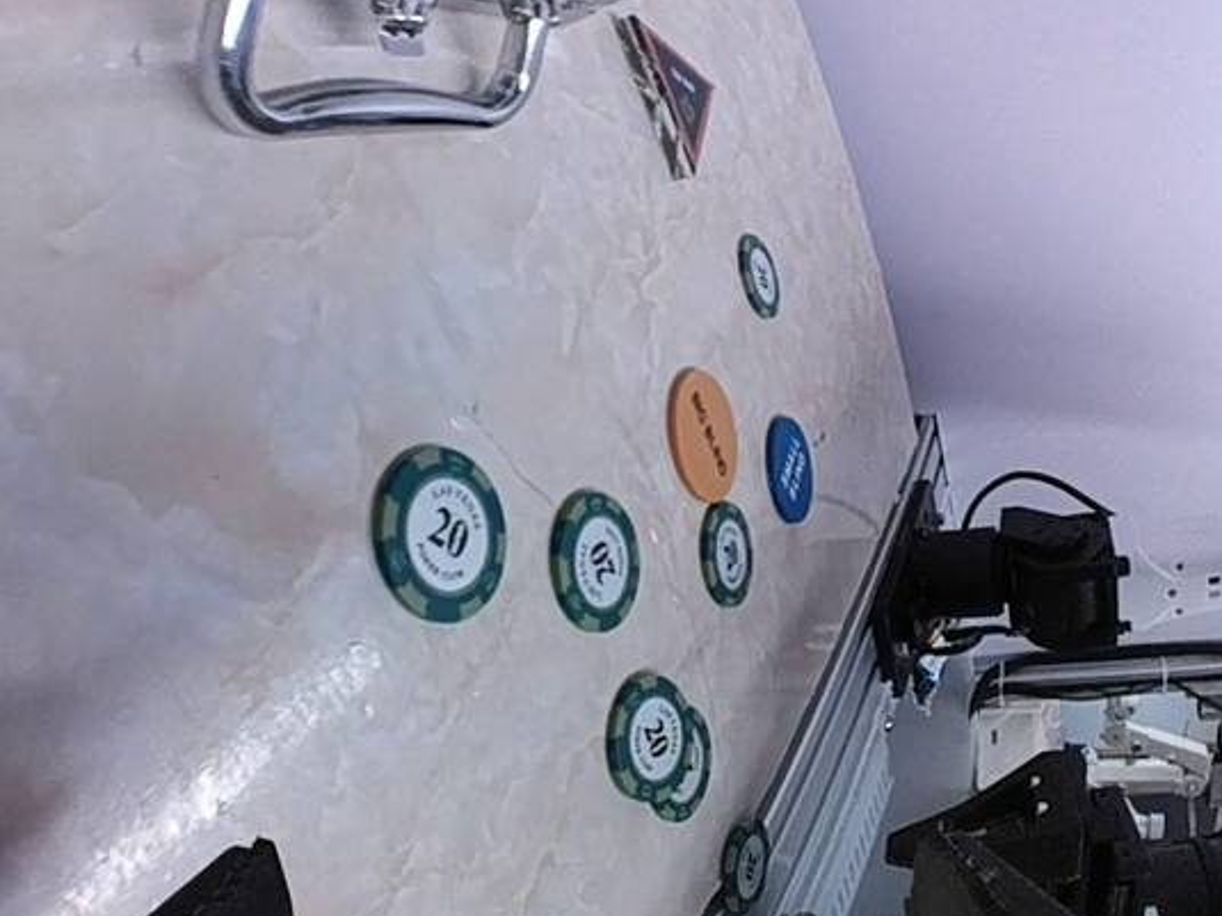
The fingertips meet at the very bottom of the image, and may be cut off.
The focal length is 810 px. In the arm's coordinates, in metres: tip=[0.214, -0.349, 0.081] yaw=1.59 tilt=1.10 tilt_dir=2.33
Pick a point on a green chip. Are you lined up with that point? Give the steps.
Green chip: at (439, 542)
Going straight down, the gripper lands at: (271, 811)
Offset right in the picture ≈ 0.043 m
Offset up in the picture ≈ 0.055 m
Picture right, in the arm's axes = (cos(yaw), sin(yaw)) = (cos(1.59), sin(1.59)) = (-0.019, 1.000)
Picture up, in the arm's axes = (-sin(yaw), cos(yaw)) = (-1.000, -0.019)
Move = offset right × picture right + offset up × picture up = 0.043 × (-0.019, 1.000) + 0.055 × (-1.000, -0.019) = (-0.056, 0.042) m
New position = tip + move = (0.214, -0.349) + (-0.056, 0.042) = (0.158, -0.307) m
Distance to move = √((-0.056)² + 0.042²) = 0.070 m
Lined up (within 0.02 m)? 0.070 ≥ 0.02, so no
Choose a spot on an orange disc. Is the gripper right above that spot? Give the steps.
Orange disc: at (700, 423)
Going straight down, the gripper lands at: (271, 811)
Offset right in the picture ≈ 0.168 m
Offset up in the picture ≈ 0.110 m
Picture right, in the arm's axes = (cos(yaw), sin(yaw)) = (cos(1.59), sin(1.59)) = (-0.019, 1.000)
Picture up, in the arm's axes = (-sin(yaw), cos(yaw)) = (-1.000, -0.019)
Move = offset right × picture right + offset up × picture up = 0.168 × (-0.019, 1.000) + 0.110 × (-1.000, -0.019) = (-0.113, 0.166) m
New position = tip + move = (0.214, -0.349) + (-0.113, 0.166) = (0.101, -0.183) m
Distance to move = √((-0.113)² + 0.166²) = 0.201 m
Lined up (within 0.02 m)? 0.201 ≥ 0.02, so no
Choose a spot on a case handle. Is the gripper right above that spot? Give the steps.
Case handle: at (339, 103)
Going straight down, the gripper lands at: (271, 811)
Offset right in the picture ≈ -0.002 m
Offset up in the picture ≈ 0.144 m
Picture right, in the arm's axes = (cos(yaw), sin(yaw)) = (cos(1.59), sin(1.59)) = (-0.019, 1.000)
Picture up, in the arm's axes = (-sin(yaw), cos(yaw)) = (-1.000, -0.019)
Move = offset right × picture right + offset up × picture up = -0.002 × (-0.019, 1.000) + 0.144 × (-1.000, -0.019) = (-0.144, -0.005) m
New position = tip + move = (0.214, -0.349) + (-0.144, -0.005) = (0.070, -0.354) m
Distance to move = √((-0.144)² + (-0.005)²) = 0.144 m
Lined up (within 0.02 m)? 0.144 ≥ 0.02, so no
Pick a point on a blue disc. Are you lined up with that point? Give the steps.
Blue disc: at (791, 458)
Going straight down, the gripper lands at: (271, 811)
Offset right in the picture ≈ 0.258 m
Offset up in the picture ≈ 0.113 m
Picture right, in the arm's axes = (cos(yaw), sin(yaw)) = (cos(1.59), sin(1.59)) = (-0.019, 1.000)
Picture up, in the arm's axes = (-sin(yaw), cos(yaw)) = (-1.000, -0.019)
Move = offset right × picture right + offset up × picture up = 0.258 × (-0.019, 1.000) + 0.113 × (-1.000, -0.019) = (-0.118, 0.256) m
New position = tip + move = (0.214, -0.349) + (-0.118, 0.256) = (0.096, -0.093) m
Distance to move = √((-0.118)² + 0.256²) = 0.282 m
Lined up (within 0.02 m)? 0.282 ≥ 0.02, so no
